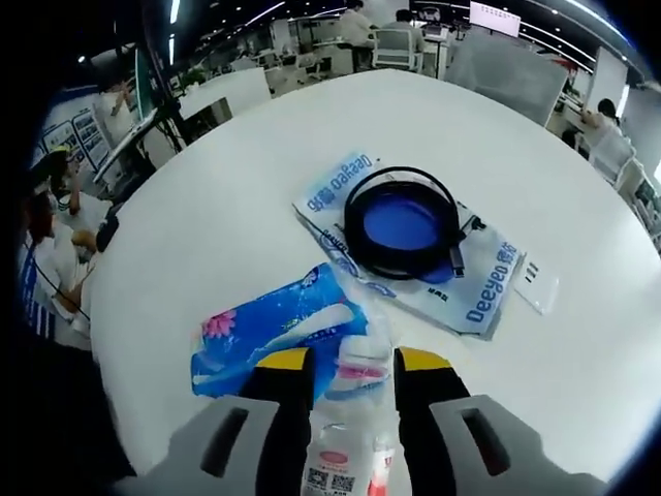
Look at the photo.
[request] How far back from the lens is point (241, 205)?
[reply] approximately 260 mm
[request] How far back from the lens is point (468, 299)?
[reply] approximately 160 mm
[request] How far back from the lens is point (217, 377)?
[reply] approximately 113 mm
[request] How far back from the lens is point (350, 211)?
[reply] approximately 207 mm
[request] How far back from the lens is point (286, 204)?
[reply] approximately 251 mm
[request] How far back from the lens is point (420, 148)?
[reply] approximately 297 mm
